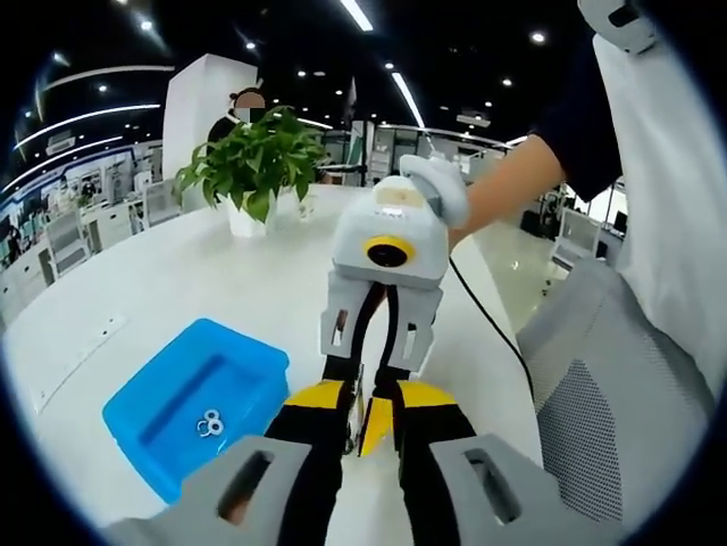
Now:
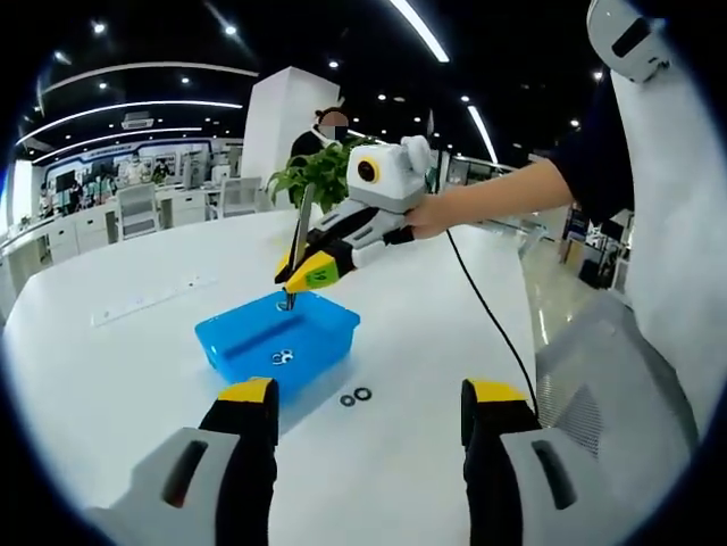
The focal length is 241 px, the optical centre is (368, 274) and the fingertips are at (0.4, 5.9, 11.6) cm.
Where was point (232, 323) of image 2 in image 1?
[143, 389]
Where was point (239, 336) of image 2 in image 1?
[153, 405]
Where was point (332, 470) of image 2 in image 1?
out of view
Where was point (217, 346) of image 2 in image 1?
[129, 429]
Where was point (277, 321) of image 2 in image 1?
[194, 370]
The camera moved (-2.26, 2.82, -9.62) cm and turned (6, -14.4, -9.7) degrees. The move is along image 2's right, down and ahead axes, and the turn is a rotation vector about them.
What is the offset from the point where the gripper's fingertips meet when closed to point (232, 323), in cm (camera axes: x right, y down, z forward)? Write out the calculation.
Match in image 1: (143, 389)
Lens distortion: too large to triangulate
Estimated depth ~ 25.5 cm
Right of the camera ~ -16.6 cm
Down from the camera ~ 6.0 cm
From the fingertips = (right, down, depth) - fingertips = (-16.6, 6.0, 25.5) - (0.4, 5.9, 11.6) = (-17.0, 0.1, 13.9) cm
Between the fingers? no
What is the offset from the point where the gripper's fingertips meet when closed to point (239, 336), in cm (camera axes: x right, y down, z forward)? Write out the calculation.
Match in image 1: (153, 405)
Lens distortion: too large to triangulate
Estimated depth ~ 26.6 cm
Right of the camera ~ -16.4 cm
Down from the camera ~ 7.8 cm
From the fingertips = (right, down, depth) - fingertips = (-16.4, 7.8, 26.6) - (0.4, 5.9, 11.6) = (-16.8, 1.9, 15.0) cm
Between the fingers? no
